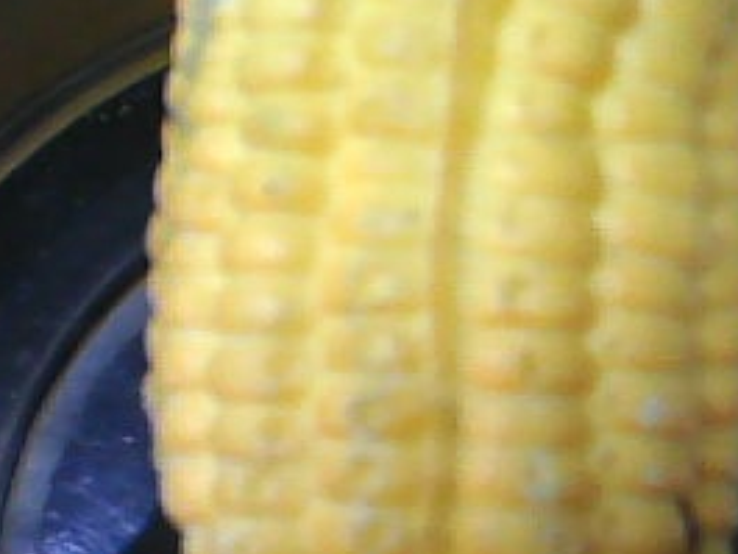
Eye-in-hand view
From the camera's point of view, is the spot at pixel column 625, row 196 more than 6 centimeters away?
Yes
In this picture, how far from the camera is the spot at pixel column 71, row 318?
22.8 centimeters
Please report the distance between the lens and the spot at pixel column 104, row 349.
22.9 centimeters
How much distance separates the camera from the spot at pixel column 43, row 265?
22.6 centimeters
